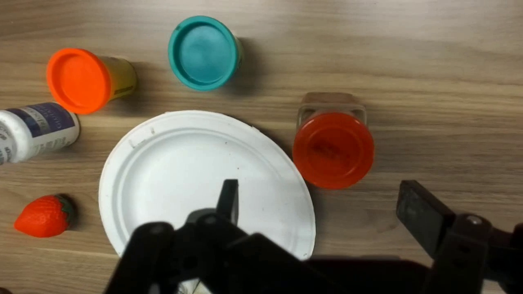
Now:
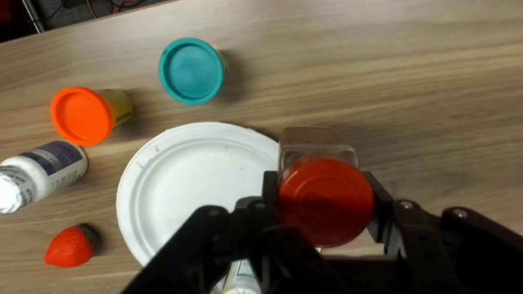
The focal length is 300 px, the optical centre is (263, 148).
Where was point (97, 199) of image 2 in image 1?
[82, 172]
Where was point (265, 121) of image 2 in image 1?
[272, 123]
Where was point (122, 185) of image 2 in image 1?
[110, 161]
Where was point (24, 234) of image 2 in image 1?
[1, 193]
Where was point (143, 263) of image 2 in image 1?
[116, 248]
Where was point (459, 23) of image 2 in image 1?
[501, 55]
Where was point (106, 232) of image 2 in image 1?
[84, 208]
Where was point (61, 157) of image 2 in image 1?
[51, 120]
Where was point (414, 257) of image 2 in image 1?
on the gripper
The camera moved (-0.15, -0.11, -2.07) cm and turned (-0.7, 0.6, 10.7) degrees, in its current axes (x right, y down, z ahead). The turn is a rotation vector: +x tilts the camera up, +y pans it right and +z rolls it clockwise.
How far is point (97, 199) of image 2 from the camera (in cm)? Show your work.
Same point in image 1: (82, 172)
Lens distortion: small
Corrected for the turn = (82, 172) rotated by (0.7, -0.6, -10.7) degrees = (85, 202)
Parallax in x = 85 − 97 = -12 px
Pixels from centre = 85 − 263 = -178 px
Depth = (focal length × move right − pixels from centre × move ahead) / parallax = (300 × (-0.15) − (-178) × (-2.07)) / (-12) = (-45 − 368.46) / (-12) = -413.46 / (-12) = 34.5 cm
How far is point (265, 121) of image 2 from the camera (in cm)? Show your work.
Same point in image 1: (272, 123)
Lens distortion: small
Corrected for the turn = (272, 123) rotated by (0.7, -0.6, -10.7) degrees = (264, 118)
Parallax in y = 118 − 121 = -3 px, too small to triangulate
Depth ≈ 29.2 cm
